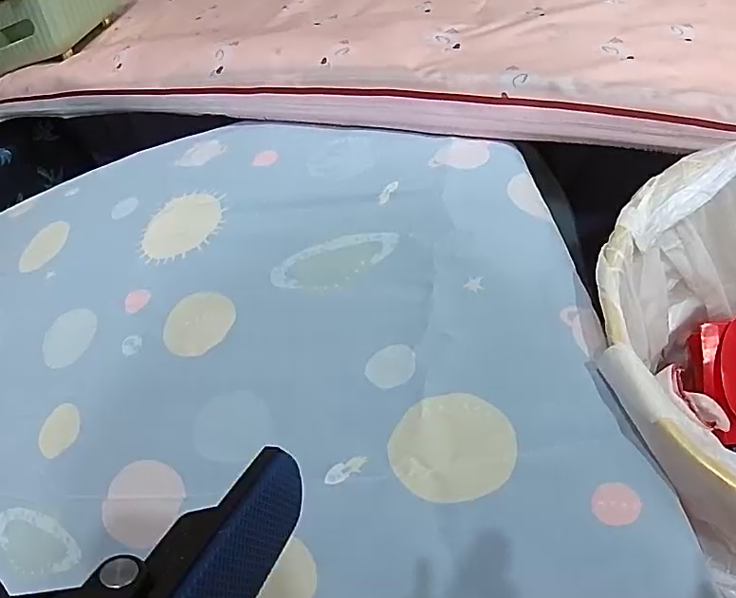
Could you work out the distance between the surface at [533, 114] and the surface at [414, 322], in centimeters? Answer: 16.1 centimeters
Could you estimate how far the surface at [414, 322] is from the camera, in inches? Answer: 11.1 inches
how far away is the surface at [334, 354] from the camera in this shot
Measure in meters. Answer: 0.280 meters
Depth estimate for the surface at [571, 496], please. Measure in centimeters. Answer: 20.6 centimeters
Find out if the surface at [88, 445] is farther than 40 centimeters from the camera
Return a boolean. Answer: False
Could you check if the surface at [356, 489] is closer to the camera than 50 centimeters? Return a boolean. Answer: True
